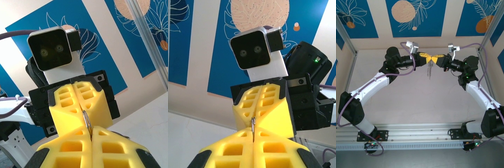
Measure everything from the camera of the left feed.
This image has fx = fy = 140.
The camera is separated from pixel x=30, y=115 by 30 centimetres.
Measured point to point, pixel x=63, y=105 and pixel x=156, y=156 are 51 centimetres apart.
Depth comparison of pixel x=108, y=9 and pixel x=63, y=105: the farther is pixel x=108, y=9.
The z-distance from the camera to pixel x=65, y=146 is 7 centimetres.
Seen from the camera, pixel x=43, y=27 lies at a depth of 72 centimetres.
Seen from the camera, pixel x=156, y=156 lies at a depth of 47 centimetres.
